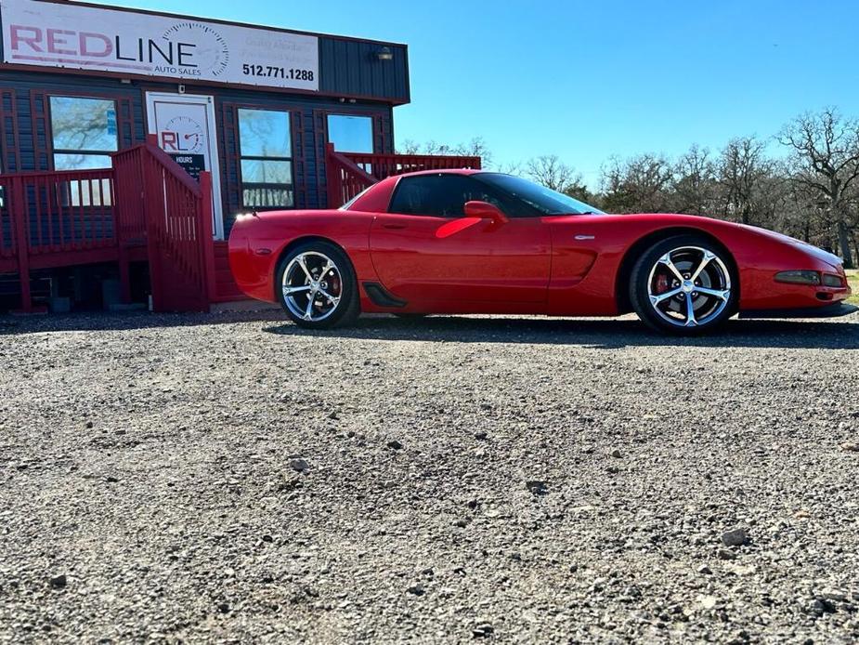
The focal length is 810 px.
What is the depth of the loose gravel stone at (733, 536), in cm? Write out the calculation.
Edges: (720, 537), (748, 537)
Actual size: about 7.3 cm
Apparent size = 748 - 720 = 28 px
Depth = focal length * actual size / apparent size = 810 * 7.3 / 28 = 211.2 cm
